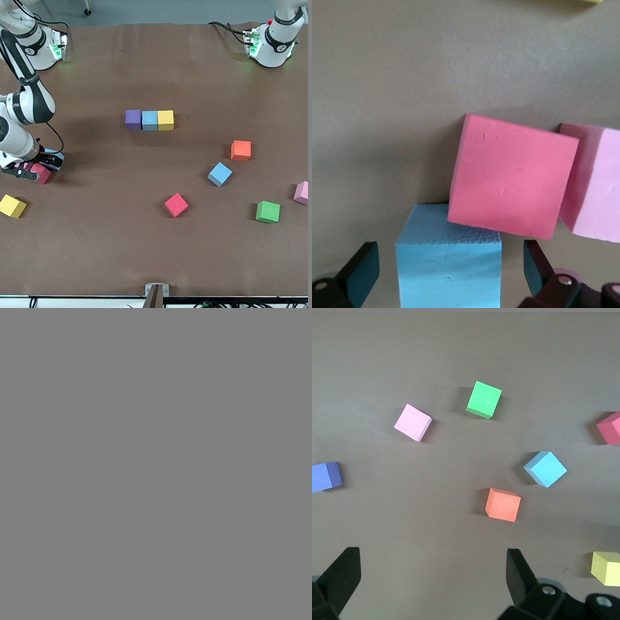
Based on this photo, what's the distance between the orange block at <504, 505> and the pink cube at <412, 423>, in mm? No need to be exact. Approx. 280 millimeters
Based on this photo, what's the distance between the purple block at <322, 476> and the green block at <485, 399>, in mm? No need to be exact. Approx. 412 millimeters
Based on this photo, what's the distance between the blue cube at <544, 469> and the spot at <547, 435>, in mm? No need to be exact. Approx. 104 millimeters
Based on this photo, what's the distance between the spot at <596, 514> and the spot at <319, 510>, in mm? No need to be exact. Approx. 717 millimeters
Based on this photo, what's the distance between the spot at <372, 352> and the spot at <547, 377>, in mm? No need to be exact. Approx. 434 millimeters
